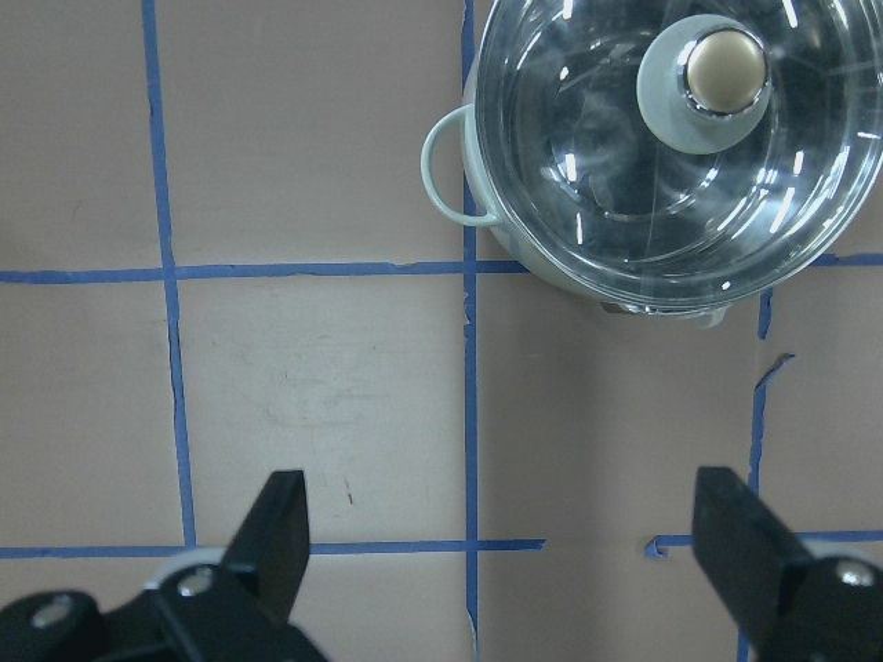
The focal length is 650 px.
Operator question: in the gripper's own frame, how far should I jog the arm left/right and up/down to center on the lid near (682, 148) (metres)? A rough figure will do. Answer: Go 0.10 metres right and 0.09 metres up.
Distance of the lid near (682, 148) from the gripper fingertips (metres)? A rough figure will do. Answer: Something like 0.25 metres.
